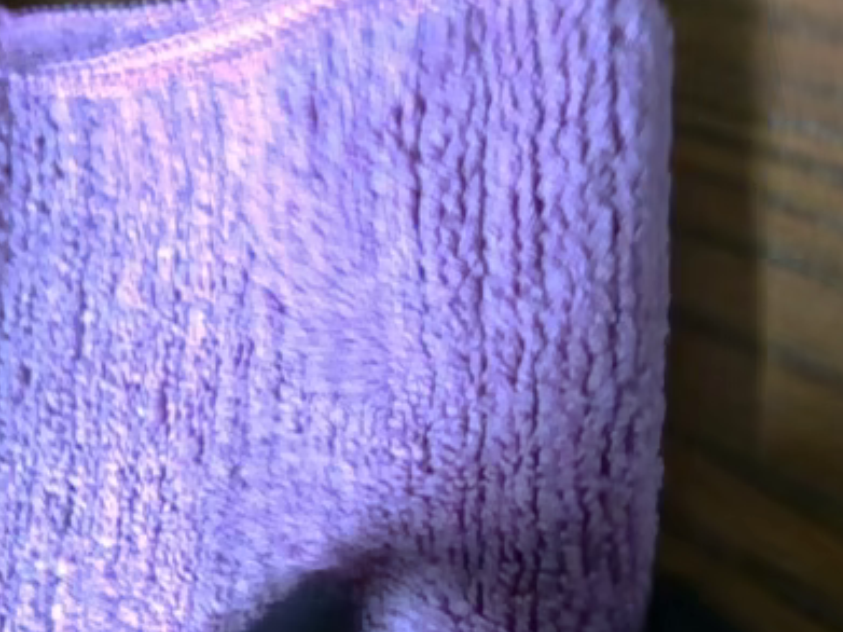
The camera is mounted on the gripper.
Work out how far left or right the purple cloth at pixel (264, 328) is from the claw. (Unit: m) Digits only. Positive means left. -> +0.035
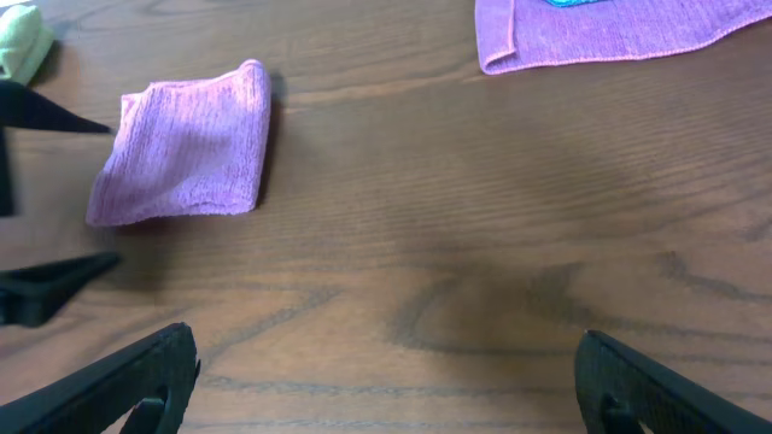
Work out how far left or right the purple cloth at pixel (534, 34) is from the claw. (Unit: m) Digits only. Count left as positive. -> -0.135
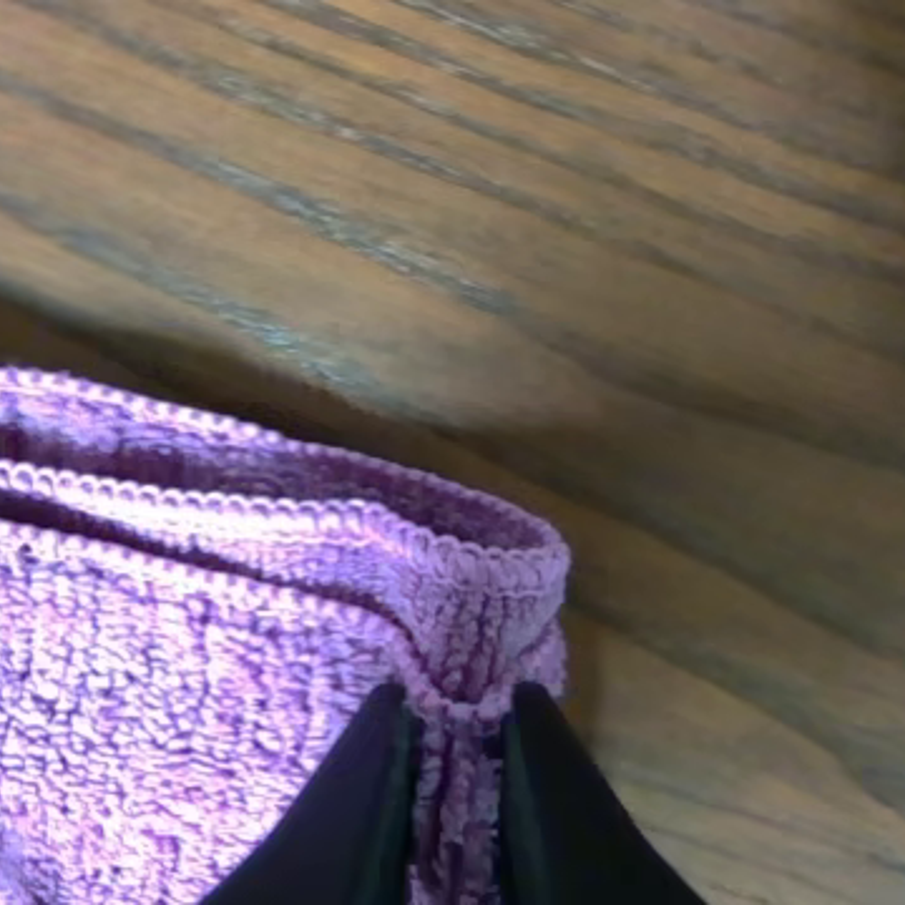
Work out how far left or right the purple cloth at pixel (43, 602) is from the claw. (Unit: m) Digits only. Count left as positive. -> +0.053
